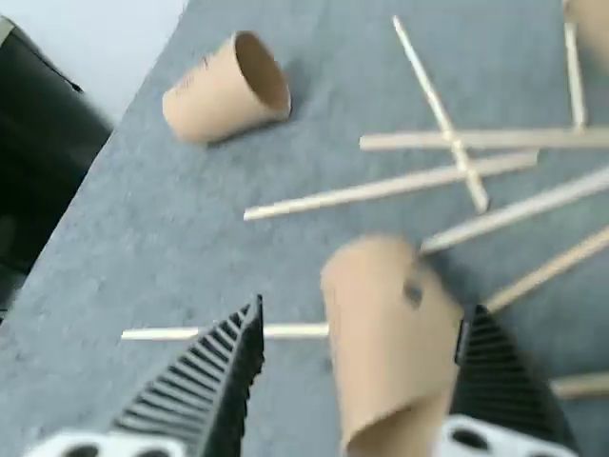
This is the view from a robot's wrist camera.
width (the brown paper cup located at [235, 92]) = 6.3 centimeters
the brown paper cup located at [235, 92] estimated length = 10.4 centimeters
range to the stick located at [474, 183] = 25.6 centimeters
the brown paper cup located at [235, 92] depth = 32.9 centimeters
